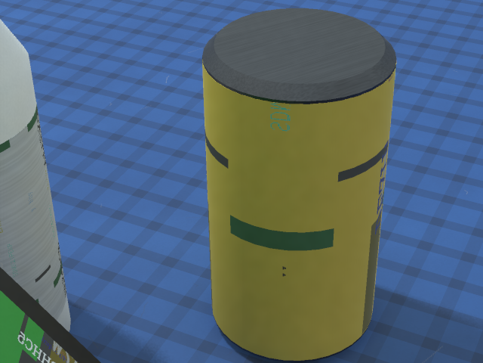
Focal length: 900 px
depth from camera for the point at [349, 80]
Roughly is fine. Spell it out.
Twenty-nine centimetres.
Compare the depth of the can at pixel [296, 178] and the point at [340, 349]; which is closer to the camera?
The can at pixel [296, 178].
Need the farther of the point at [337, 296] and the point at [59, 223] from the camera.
The point at [59, 223].
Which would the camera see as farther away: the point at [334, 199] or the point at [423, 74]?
The point at [423, 74].
